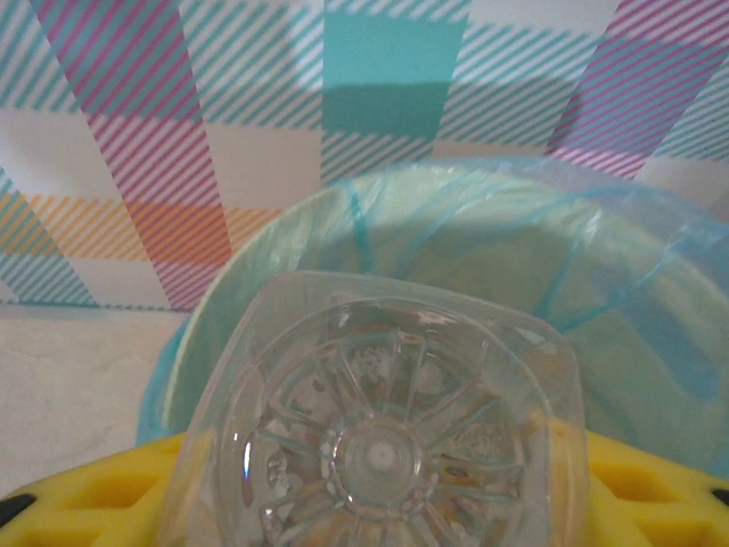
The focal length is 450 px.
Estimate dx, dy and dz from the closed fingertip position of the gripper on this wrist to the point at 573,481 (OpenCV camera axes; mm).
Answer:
(30, -5, -28)

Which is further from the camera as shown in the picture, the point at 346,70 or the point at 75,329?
the point at 75,329

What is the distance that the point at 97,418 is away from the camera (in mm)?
443

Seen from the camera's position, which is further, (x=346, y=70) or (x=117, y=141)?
(x=117, y=141)

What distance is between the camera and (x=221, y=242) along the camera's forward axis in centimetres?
44.1

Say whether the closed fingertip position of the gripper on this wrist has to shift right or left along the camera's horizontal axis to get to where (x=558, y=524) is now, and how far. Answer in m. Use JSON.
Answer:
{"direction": "right", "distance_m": 0.028}

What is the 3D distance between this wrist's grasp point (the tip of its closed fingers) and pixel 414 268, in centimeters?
22.0

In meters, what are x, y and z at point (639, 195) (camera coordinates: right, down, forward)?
(0.149, -0.042, 0.235)

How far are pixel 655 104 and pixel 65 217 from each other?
500mm

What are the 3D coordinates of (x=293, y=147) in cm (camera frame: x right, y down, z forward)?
(-5.2, -10.0, 35.0)

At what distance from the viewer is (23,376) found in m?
0.461

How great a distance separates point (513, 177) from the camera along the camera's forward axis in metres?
0.252

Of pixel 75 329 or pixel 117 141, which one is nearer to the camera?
pixel 117 141

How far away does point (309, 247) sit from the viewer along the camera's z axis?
240 millimetres

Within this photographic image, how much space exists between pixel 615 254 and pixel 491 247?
0.231 feet

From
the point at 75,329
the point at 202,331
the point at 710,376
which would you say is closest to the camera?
the point at 202,331

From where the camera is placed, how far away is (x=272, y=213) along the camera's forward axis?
408 mm

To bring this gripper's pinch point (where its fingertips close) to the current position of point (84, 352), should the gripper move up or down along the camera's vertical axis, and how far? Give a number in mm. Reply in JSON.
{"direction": "down", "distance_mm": 49}

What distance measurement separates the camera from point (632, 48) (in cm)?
28.6

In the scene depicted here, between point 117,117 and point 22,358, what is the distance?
309mm

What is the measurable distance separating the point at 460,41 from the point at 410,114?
0.197 ft

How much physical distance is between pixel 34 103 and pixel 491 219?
12.94 inches

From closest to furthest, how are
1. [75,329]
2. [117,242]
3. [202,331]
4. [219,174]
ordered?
[202,331] → [219,174] → [117,242] → [75,329]

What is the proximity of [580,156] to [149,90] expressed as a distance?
0.329 meters

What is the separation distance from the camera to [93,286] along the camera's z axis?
501 millimetres

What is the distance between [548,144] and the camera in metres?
0.347

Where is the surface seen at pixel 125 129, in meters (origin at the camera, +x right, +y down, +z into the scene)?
(-0.176, -0.110, 0.336)
